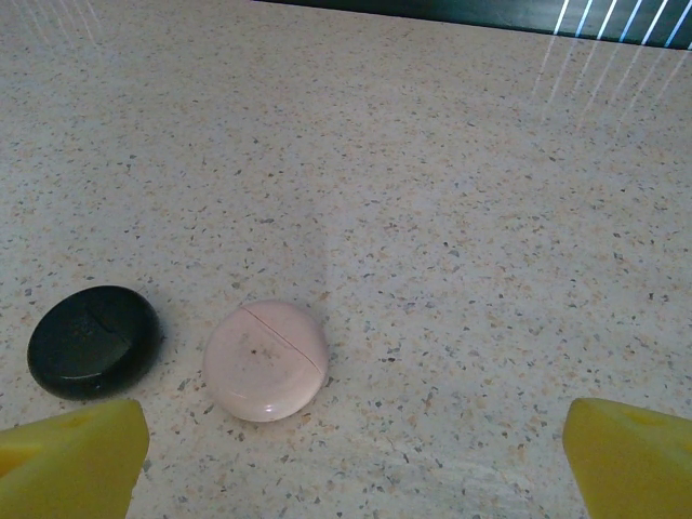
nearest to cam (the spot at [300, 280]|the spot at [399, 433]) = the spot at [399, 433]
nearest to cam (the spot at [441, 128]|the spot at [184, 313]) = the spot at [184, 313]
nearest to cam (the spot at [260, 488]|the spot at [216, 303]) = the spot at [260, 488]
the spot at [216, 303] ↔ the spot at [399, 433] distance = 10 cm
distance camera to the spot at [373, 347] = 19 cm
dist the spot at [184, 313] to the spot at [441, 128] = 20 cm
